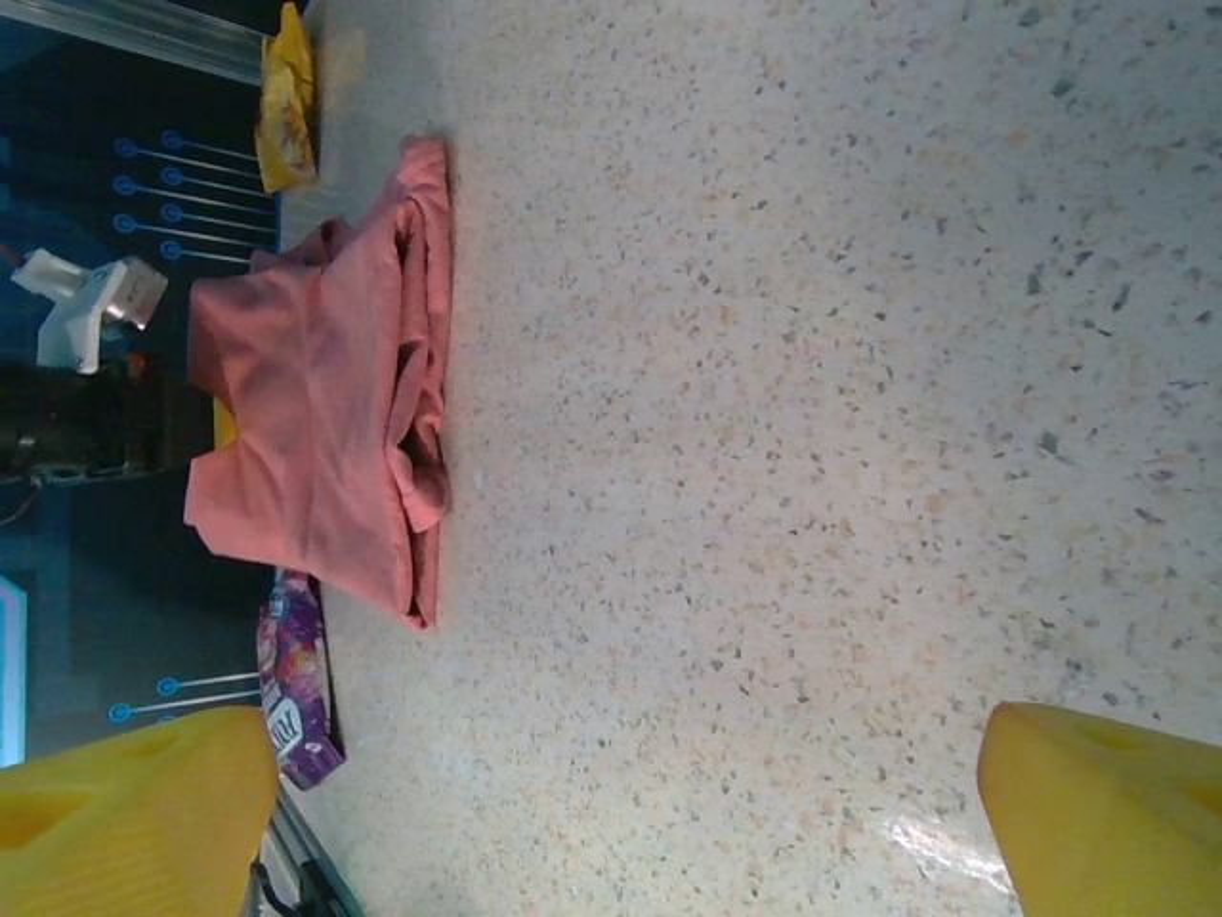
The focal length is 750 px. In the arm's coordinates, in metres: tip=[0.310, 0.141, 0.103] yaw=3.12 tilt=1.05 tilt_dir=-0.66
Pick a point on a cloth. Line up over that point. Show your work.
Cloth: pixel (325, 344)
Where the gripper would land: (1007, 661)
Gap right in the picture ~ -0.389 m
Gap up in the picture ~ 0.142 m
Picture right, in the arm's axes = (cos(yaw), sin(yaw)) = (cos(3.12), sin(3.12)) = (-1.000, 0.022)
Picture up, in the arm's axes = (-sin(yaw), cos(yaw)) = (-0.022, -1.000)
Move = gap right * picture right + gap up * picture up = -0.389 * (-1.000, 0.022) + 0.142 * (-0.022, -1.000) = (0.386, -0.151) m
Goal = tip + move = (0.310, 0.141) + (0.386, -0.151) = (0.696, -0.010) m
Length of the move = sqrt(0.386**2 + (-0.151)**2) = 0.414 m
Lined up before moving (within 0.02 m)? 0.414 >= 0.02, so no
